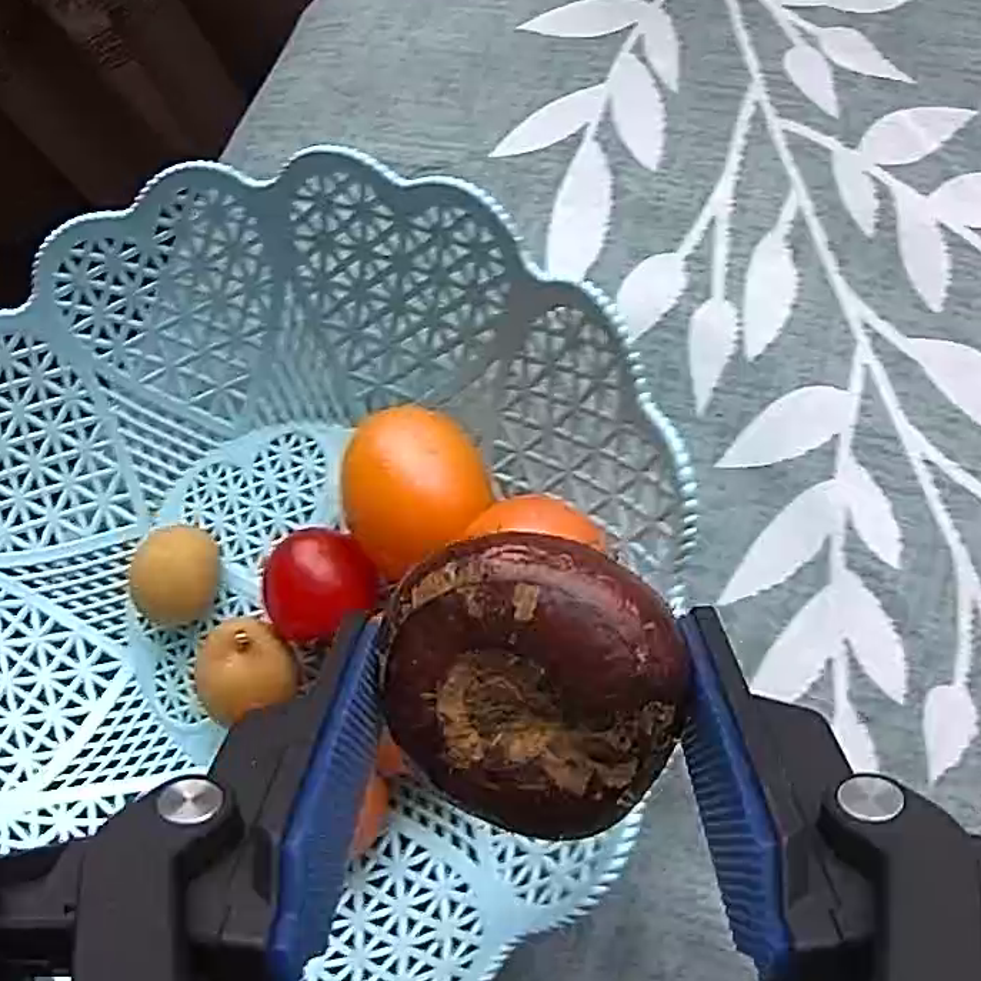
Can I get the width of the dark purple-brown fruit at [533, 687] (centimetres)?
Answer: 4.0 cm
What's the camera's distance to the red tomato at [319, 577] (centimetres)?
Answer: 20.4 cm
